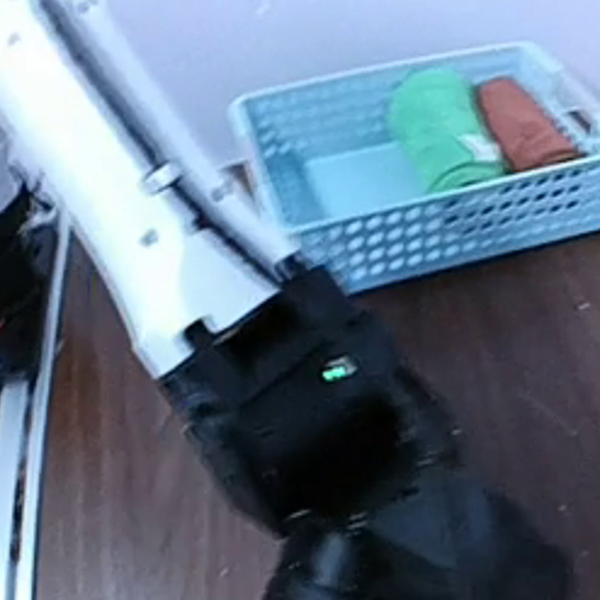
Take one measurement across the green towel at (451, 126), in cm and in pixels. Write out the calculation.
Physical size ≈ 6.9 cm
Endpoints: (404, 148), (477, 115)
Apparent size = sqrt((477 - 404)^2 + (148 - 115)^2) = 80 px
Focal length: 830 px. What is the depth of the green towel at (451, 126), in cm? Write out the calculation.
Depth = focal length * physical size / apparent size = 830 * 6.9 / 80 = 71.6 cm
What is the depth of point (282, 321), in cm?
29.5
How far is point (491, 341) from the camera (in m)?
0.59
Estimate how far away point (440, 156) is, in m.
0.65
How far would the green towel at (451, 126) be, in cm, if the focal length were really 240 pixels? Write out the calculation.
Depth = focal length * physical size / apparent size = 240 * 6.9 / 80 = 20.7 cm
